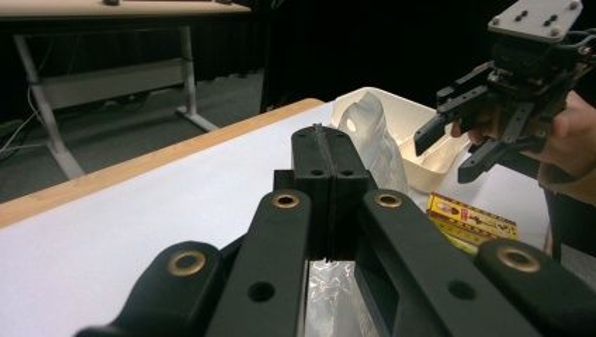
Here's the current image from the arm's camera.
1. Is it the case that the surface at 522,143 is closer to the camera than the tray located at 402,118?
Yes
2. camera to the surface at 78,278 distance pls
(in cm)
30.9 cm, roughly.
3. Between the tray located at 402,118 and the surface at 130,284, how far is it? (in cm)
Approximately 52.4 cm.
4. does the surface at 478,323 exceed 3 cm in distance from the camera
Yes
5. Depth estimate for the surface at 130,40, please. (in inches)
I'd say 75.6 in.
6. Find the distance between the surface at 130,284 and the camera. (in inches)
About 12.3 in from the camera.
